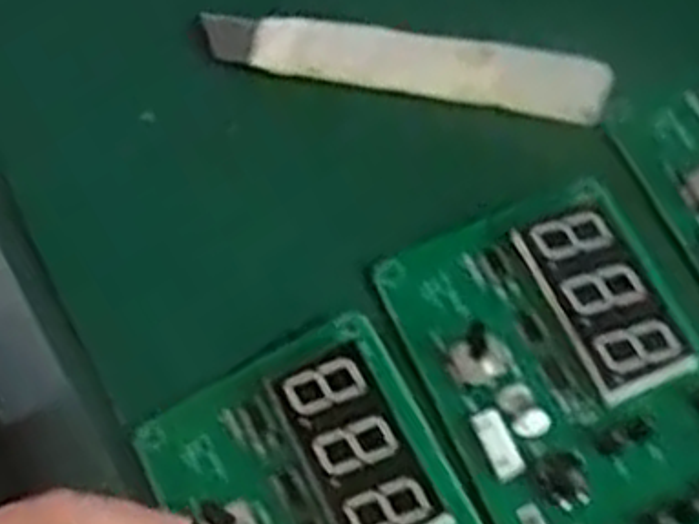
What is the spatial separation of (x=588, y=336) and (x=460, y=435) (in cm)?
4.6

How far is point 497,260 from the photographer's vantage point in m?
0.391

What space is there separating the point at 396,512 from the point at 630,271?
9.9 cm

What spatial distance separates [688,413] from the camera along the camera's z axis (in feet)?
1.175

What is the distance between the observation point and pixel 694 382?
1.182ft

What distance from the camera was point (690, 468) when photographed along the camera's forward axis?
35.2cm

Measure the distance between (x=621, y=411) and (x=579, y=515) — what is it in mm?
32

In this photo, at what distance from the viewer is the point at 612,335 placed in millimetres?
366

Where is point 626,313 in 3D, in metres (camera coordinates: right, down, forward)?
(0.079, 0.015, 0.368)

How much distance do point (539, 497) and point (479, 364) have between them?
0.041 meters

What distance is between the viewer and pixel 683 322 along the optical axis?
0.368m

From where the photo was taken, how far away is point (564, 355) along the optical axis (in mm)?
371

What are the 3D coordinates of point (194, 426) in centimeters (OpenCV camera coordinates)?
(-4.5, 4.8, 37.4)

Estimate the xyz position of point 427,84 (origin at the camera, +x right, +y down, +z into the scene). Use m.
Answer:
(0.026, -0.058, 0.426)

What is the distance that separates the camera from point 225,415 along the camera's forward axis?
1.229 ft

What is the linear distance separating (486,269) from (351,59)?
3.59 inches

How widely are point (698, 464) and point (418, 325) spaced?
89 mm

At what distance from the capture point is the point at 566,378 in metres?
0.368
